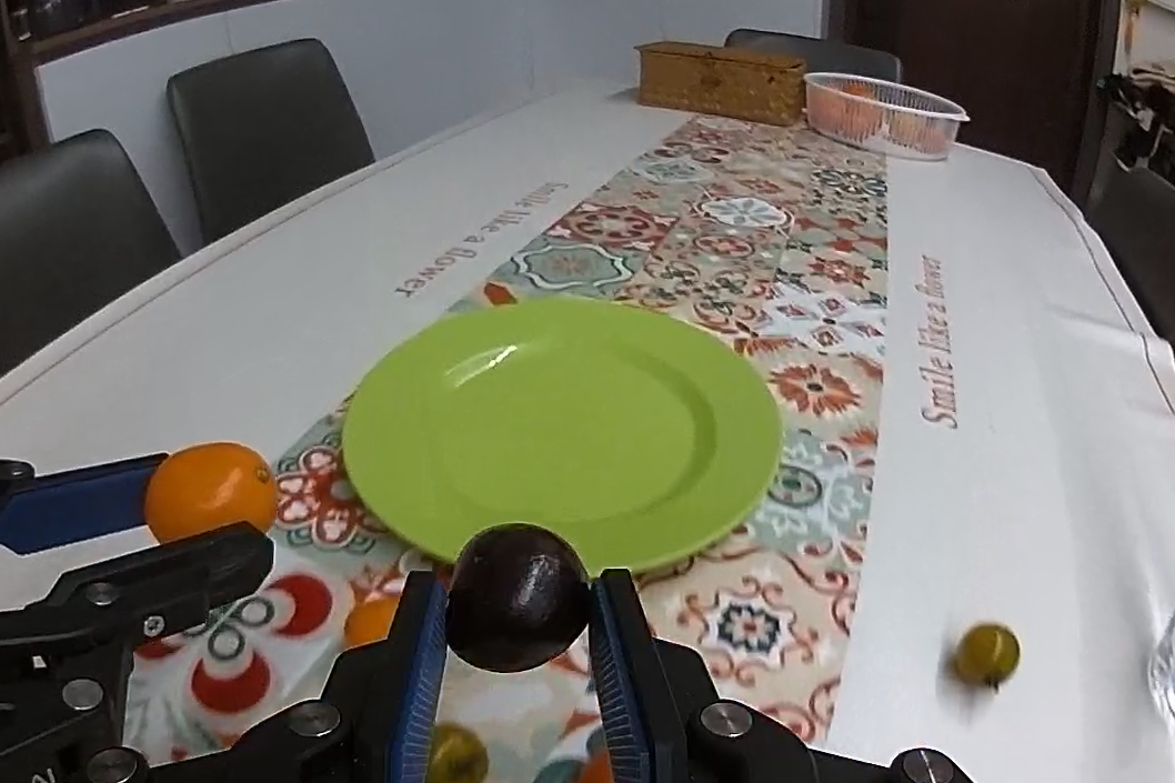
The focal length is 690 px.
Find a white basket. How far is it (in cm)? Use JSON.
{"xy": [893, 119], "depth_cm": 78.0}
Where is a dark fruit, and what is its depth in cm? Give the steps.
Location: (522, 594)
Edge pixels: (519, 524), (519, 670)
Apparent size = 670 - 524 = 146 px
True size ≈ 2.6 cm
Depth = focal length · true size / apparent size = 690 · 2.6 / 146 = 12.3 cm
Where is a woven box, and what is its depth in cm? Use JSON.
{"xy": [689, 78], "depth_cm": 94.5}
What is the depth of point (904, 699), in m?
0.22
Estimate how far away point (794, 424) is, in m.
0.35
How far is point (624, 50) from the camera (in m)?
1.84
